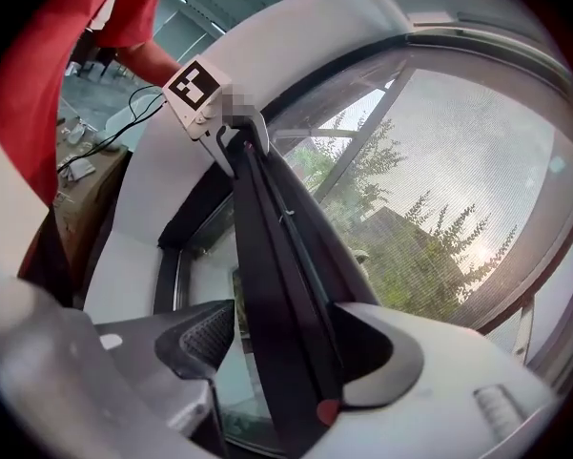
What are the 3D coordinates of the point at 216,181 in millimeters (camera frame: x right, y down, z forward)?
(-246, -170, 473)

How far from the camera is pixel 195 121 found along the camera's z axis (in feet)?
0.536

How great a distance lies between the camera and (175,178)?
1.368ft

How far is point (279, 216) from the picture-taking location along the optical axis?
14.3 centimetres

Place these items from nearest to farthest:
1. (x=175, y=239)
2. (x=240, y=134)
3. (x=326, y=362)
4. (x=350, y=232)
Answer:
(x=326, y=362) < (x=240, y=134) < (x=350, y=232) < (x=175, y=239)

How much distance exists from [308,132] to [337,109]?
0.449 feet

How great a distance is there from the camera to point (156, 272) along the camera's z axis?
1.779 ft

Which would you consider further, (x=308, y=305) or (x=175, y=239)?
(x=175, y=239)

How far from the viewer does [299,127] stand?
420 mm

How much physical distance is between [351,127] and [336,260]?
0.569m

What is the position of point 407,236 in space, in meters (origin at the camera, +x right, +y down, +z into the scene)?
(0.337, 0.018, 0.342)

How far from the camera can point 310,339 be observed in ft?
0.308

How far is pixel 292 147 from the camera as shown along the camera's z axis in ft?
1.535

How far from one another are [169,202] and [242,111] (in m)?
0.479

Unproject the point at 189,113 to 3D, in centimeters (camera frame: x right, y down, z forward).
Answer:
(-13.4, -16.4, 14.7)

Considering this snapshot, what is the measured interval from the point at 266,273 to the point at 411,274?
1.344ft

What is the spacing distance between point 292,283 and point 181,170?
52.0cm

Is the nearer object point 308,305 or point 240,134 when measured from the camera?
point 308,305

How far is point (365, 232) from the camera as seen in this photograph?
0.453 meters

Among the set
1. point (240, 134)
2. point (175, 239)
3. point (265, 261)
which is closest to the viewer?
point (265, 261)

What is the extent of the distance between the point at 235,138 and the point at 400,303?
0.683 m

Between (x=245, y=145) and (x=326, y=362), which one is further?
(x=245, y=145)

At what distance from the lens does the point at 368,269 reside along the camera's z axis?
423 millimetres
